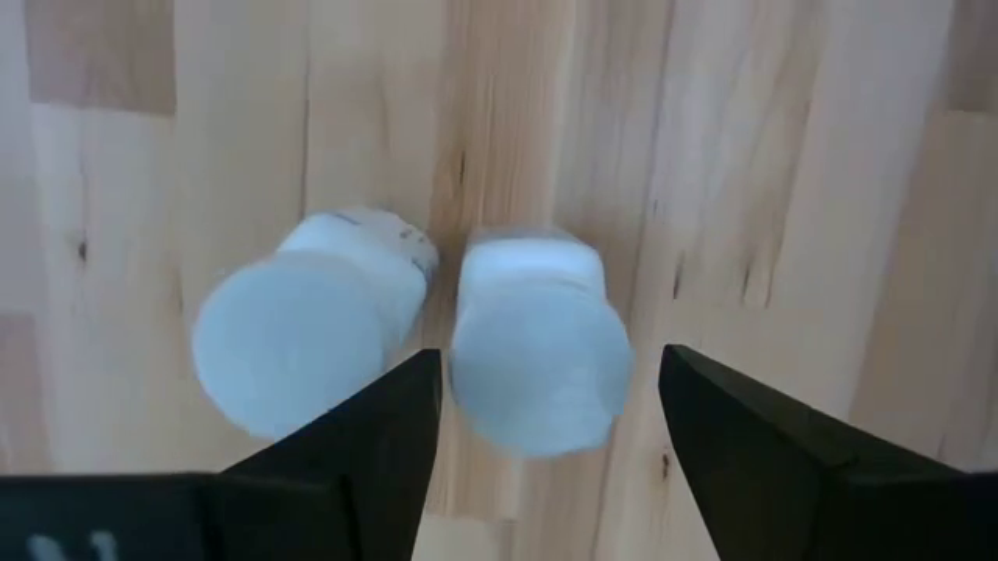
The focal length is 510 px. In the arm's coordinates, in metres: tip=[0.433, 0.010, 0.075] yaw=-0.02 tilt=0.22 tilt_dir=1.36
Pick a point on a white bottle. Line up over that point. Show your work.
White bottle: at (541, 356)
Spot straight below the gripper: (554, 371)
Error right in the image ~ -0.003 m
Error up in the image ~ 0.004 m
Image right, in the arm's axes = (cos(yaw), sin(yaw)) = (cos(-0.02), sin(-0.02)) = (1.000, -0.020)
Image up, in the arm's axes = (-sin(yaw), cos(yaw)) = (0.020, 1.000)
Move = error right * image right + error up * image up = -0.003 * (1.000, -0.020) + 0.004 * (0.020, 1.000) = (-0.003, 0.004) m
Goal = tip + move = (0.433, 0.010) + (-0.003, 0.004) = (0.430, 0.014) m
Length of the move = sqrt((-0.003)**2 + 0.004**2) = 0.005 m
Lined up to begin with (within 0.02 m)? 0.005 < 0.02, so yes
